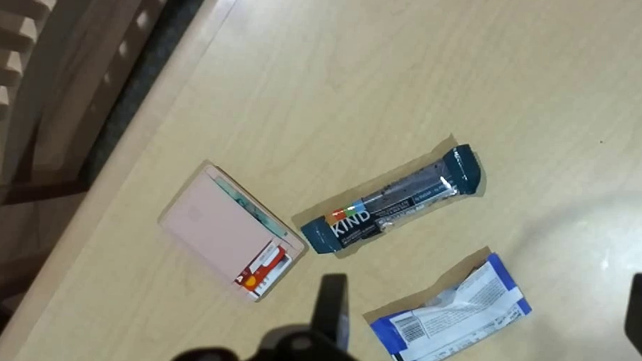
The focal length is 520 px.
Tracing a straight line with your finger from the KIND bar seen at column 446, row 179 toward the pink wallet, do you move right or left?
left
So that the arms' paths don't cross, which object should the right-hand arm in the image handle, the pink wallet or the KIND bar?
the KIND bar
